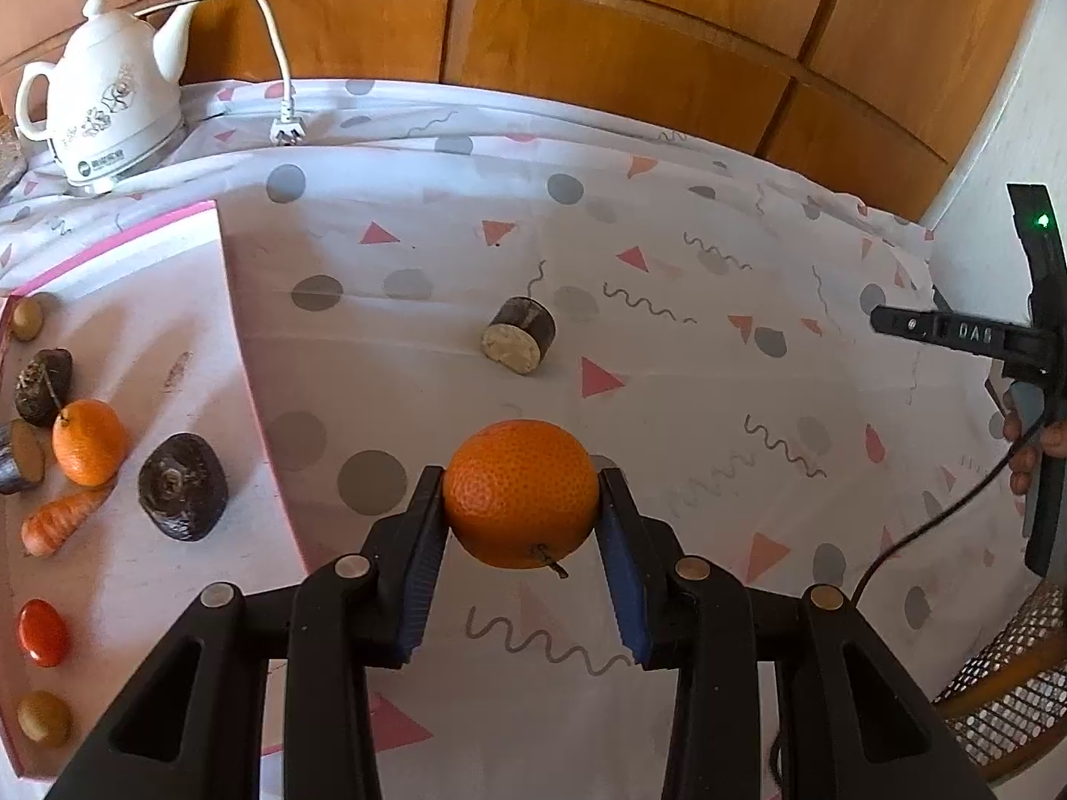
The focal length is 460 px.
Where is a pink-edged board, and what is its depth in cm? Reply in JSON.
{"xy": [189, 319], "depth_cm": 21.5}
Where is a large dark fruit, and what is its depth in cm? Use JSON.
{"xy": [183, 484], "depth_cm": 14.1}
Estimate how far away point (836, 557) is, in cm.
20.1
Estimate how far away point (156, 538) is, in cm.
14.3
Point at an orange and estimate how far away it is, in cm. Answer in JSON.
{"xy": [522, 492], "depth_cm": 9.4}
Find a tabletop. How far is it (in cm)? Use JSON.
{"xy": [674, 256], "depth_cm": 34.9}
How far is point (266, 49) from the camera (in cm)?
35.6
